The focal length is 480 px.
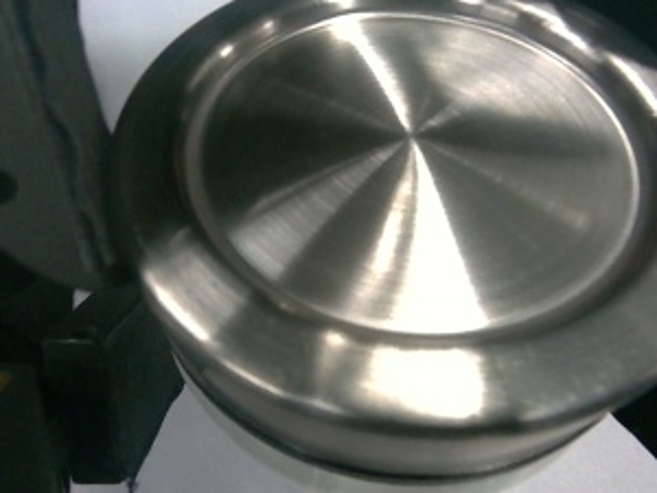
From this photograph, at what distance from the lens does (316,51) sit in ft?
0.243

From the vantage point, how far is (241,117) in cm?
6.8

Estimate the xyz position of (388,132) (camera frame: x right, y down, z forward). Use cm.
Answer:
(0.8, -1.6, 6.6)

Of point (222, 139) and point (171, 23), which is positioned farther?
point (171, 23)

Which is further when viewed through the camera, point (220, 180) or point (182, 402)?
point (182, 402)

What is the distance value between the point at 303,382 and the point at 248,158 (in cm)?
3.2

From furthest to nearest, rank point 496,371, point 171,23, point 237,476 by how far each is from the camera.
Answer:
point 171,23
point 237,476
point 496,371

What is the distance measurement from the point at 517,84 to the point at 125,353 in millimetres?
68

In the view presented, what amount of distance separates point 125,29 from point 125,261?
0.320m

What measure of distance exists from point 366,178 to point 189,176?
2.3 cm

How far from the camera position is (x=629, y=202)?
0.195 feet

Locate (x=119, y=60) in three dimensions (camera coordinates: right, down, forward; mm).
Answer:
(-132, -118, 300)

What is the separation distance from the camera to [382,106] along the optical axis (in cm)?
6.8

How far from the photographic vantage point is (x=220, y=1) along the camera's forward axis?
1.094 ft

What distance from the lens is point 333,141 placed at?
65 millimetres

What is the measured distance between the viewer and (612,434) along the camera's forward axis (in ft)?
0.545

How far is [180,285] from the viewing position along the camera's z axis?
2.04 inches
